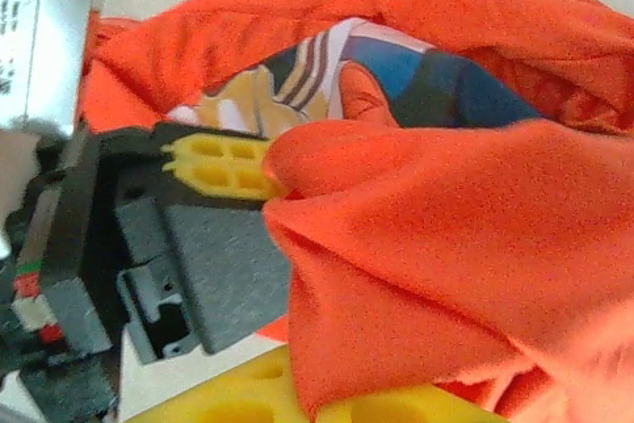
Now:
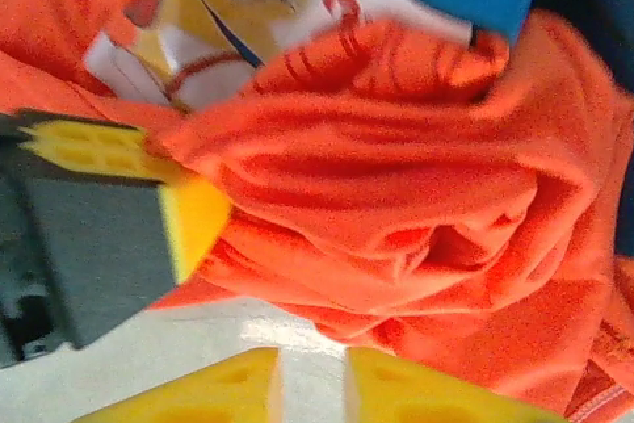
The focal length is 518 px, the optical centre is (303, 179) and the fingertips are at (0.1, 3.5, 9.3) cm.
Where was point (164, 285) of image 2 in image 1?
[282, 304]
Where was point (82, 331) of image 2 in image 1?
[213, 339]
